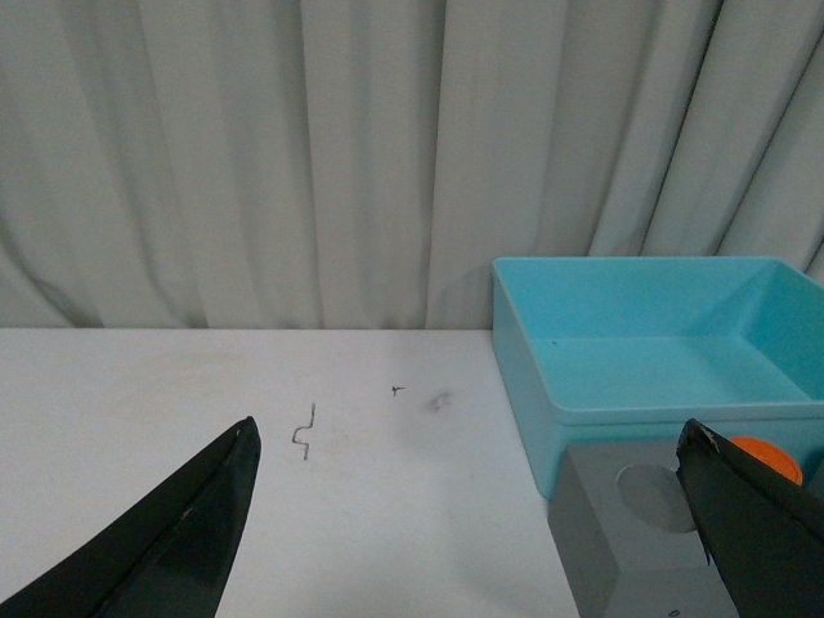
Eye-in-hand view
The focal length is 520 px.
Operator: Before approaching the round-recess cube at 644,542, how far must I move horizontally and vertically to be lined up? Round it.
Robot: Just 0.12 m right and 0.18 m down.
Operator: How far away from the viewer does the round-recess cube at 644,542 sit? Round it.
Robot: The camera is 0.28 m from the round-recess cube at 644,542.
